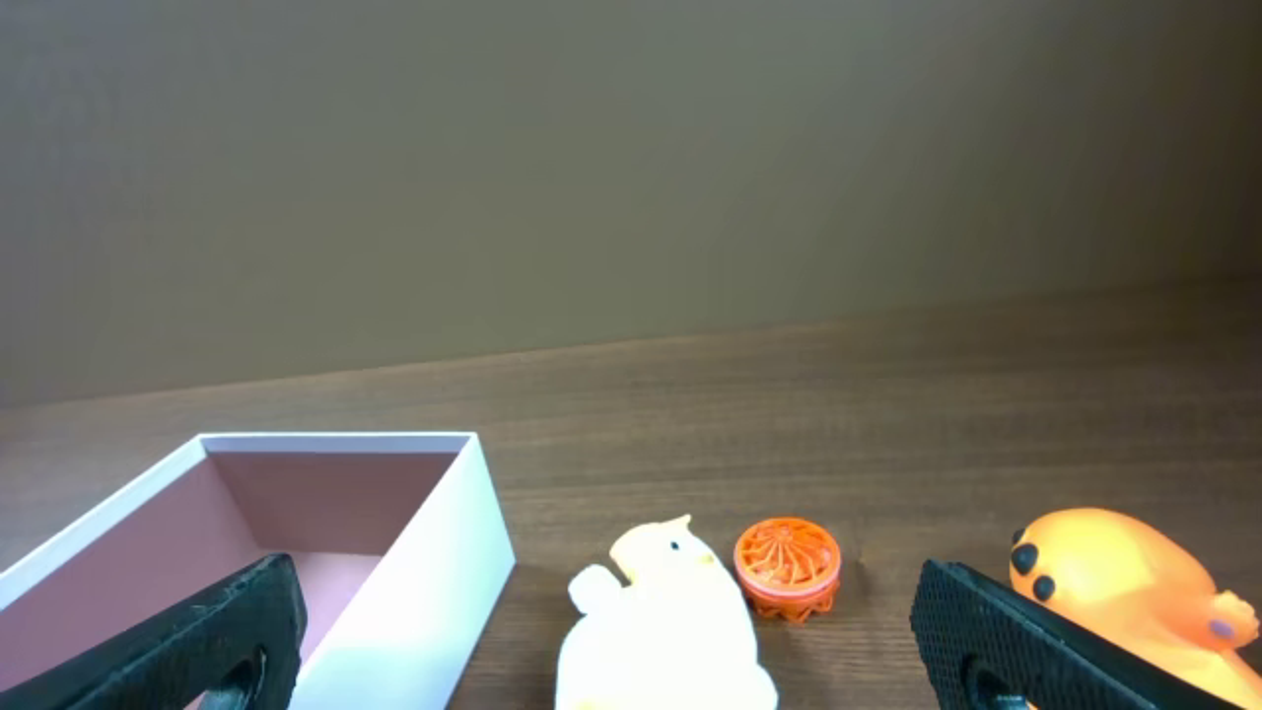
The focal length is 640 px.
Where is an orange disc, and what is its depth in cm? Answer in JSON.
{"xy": [785, 549], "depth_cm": 32.4}
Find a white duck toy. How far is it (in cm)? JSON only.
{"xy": [659, 649], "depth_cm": 24.0}
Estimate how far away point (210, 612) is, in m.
0.073
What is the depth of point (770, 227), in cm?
58.8
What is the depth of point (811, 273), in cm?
60.6
